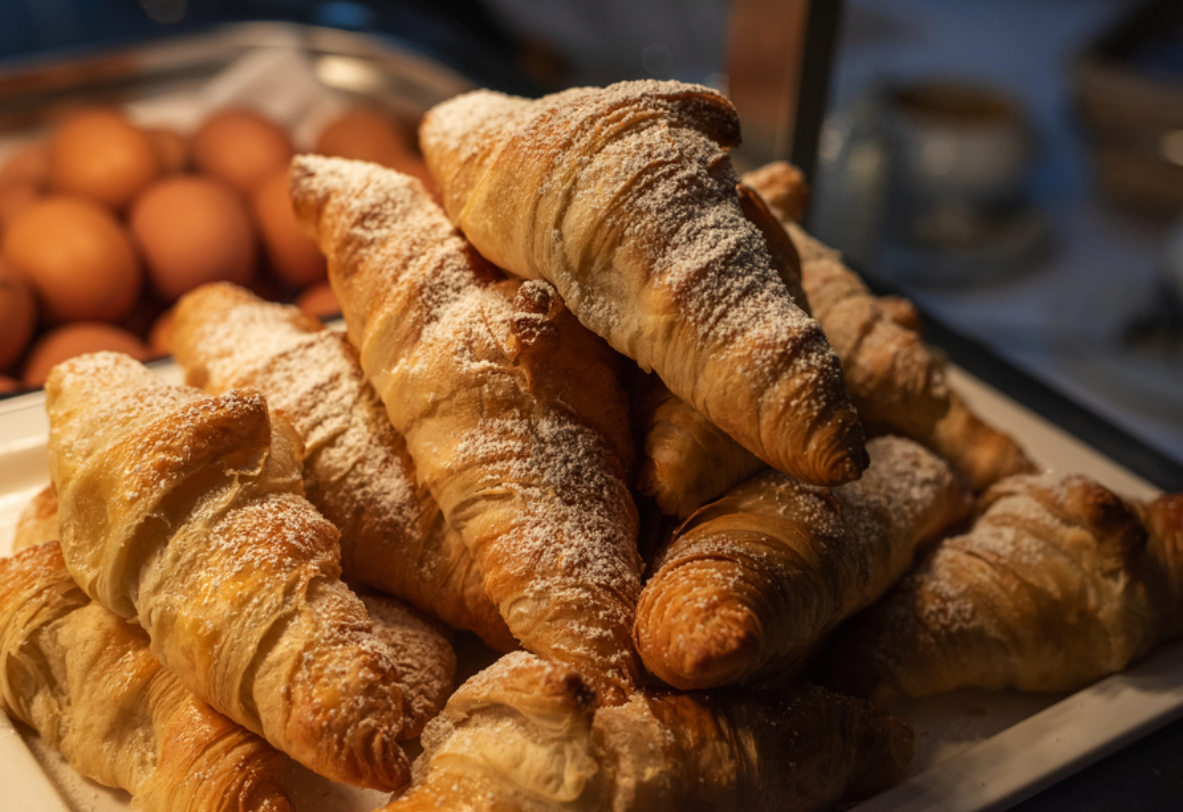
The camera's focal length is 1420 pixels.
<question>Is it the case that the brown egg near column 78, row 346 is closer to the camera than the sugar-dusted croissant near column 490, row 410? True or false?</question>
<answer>false</answer>
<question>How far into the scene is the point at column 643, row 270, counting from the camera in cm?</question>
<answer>about 35.2 centimetres</answer>
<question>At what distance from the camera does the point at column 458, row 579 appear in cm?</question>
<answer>about 37.1 centimetres</answer>
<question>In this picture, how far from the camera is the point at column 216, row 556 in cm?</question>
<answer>about 33.9 centimetres</answer>
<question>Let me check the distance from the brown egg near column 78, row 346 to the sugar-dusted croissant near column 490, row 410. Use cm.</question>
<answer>about 24.9 centimetres</answer>
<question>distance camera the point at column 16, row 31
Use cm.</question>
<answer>about 66.3 centimetres</answer>
